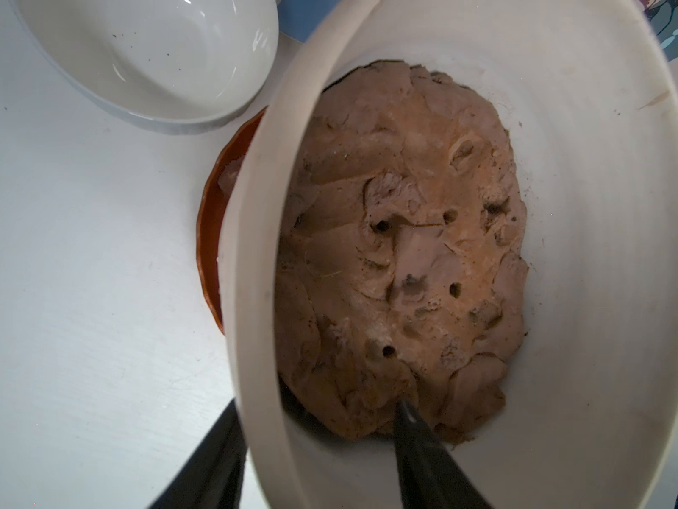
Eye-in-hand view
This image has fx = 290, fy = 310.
distance left right from fingers to the white bowl seen at <172, 62>? Roughly is fine.

Left by 10 cm.

would 20 cm of forward travel leave the gripper short of the white bowl seen at <172, 62>
Write 1 for yes and 0 for no.

0

Relative to the claw's center line in the wrist camera, how far up or down is the white bowl seen at <172, 62>? Roughly is fine.

Up by 11 cm.

